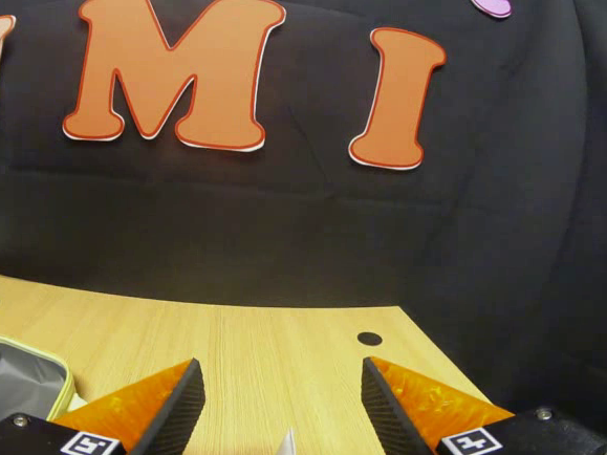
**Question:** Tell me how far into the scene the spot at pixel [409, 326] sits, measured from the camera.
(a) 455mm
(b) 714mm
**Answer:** (b)

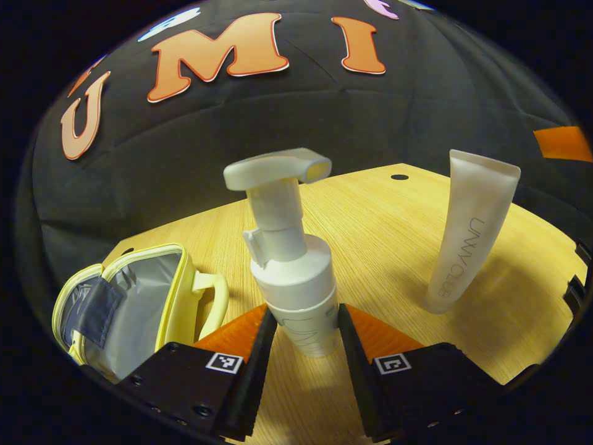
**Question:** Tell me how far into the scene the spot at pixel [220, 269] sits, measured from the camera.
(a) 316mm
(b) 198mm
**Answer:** (a)

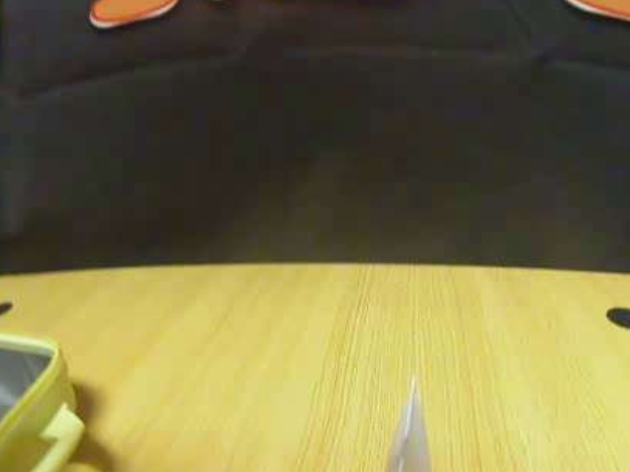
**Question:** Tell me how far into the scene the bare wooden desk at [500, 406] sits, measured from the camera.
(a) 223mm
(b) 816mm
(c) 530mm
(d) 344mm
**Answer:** (d)

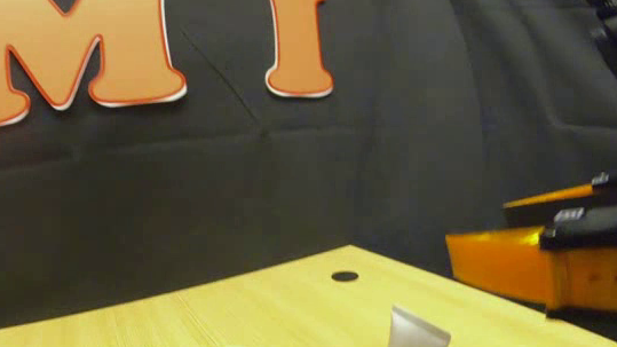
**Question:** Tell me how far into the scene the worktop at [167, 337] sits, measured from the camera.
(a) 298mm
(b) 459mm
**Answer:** (b)

